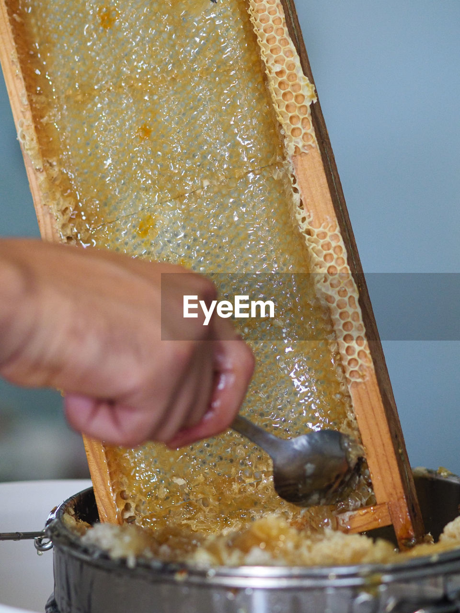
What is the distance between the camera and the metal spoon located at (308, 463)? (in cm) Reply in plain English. The camera is 59.5 cm from the metal spoon located at (308, 463).
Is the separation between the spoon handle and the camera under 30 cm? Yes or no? No
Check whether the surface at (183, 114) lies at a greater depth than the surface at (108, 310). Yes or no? Yes
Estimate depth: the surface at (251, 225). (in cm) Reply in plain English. Roughly 67.4 cm.
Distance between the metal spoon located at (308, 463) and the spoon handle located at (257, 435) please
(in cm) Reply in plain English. Close to 4.0 cm.
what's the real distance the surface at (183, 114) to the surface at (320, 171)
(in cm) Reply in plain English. My estimate is 11.6 cm.
